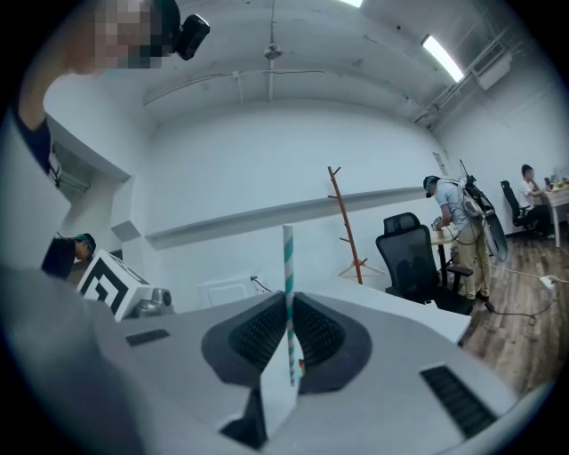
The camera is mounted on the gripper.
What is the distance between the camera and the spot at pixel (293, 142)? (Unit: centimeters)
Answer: Looks like 129.5 centimeters.
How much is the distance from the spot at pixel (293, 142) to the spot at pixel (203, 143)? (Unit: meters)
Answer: Best guess: 0.993 meters.
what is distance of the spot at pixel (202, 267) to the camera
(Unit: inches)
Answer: It's 43.1 inches away.
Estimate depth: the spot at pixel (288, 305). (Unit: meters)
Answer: Roughly 0.099 meters.
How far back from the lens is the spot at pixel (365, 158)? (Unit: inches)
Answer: I'd say 54.3 inches.
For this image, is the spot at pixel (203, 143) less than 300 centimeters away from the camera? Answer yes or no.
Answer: Yes.
